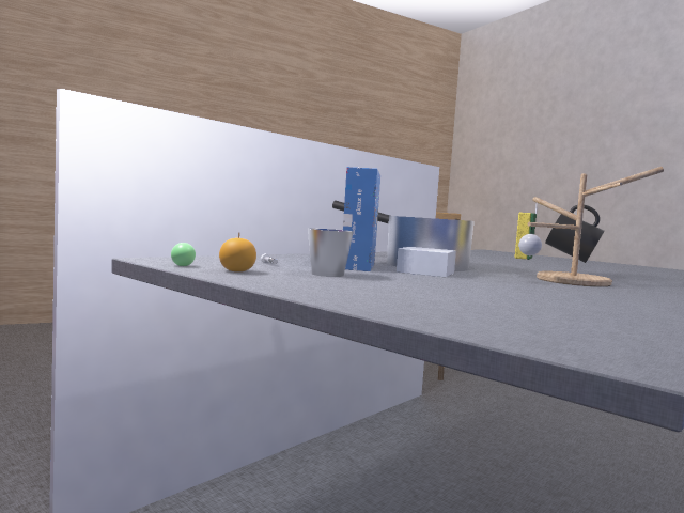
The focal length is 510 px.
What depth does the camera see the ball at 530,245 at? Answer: 0.999 m.
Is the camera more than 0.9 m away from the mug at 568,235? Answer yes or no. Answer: Yes
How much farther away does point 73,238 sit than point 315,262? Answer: About 0.251 m further away.
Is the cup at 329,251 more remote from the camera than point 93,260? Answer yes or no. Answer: No
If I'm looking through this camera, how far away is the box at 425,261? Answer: The depth is 1.035 m.
